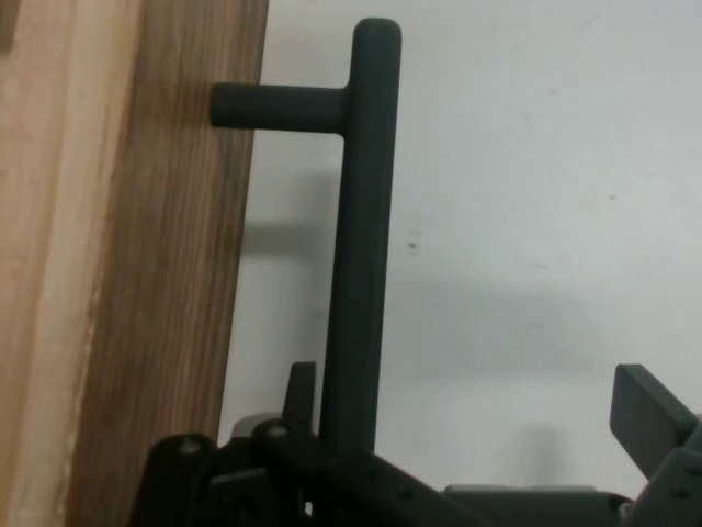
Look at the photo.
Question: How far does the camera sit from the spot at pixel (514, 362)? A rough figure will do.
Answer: about 24 centimetres

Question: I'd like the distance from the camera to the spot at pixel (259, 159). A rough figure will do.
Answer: about 26 centimetres

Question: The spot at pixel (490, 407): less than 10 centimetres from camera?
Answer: no

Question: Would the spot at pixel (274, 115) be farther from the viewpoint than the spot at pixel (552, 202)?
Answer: no

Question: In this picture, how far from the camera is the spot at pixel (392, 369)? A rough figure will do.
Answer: about 24 centimetres

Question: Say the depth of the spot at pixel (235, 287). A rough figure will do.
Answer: about 25 centimetres

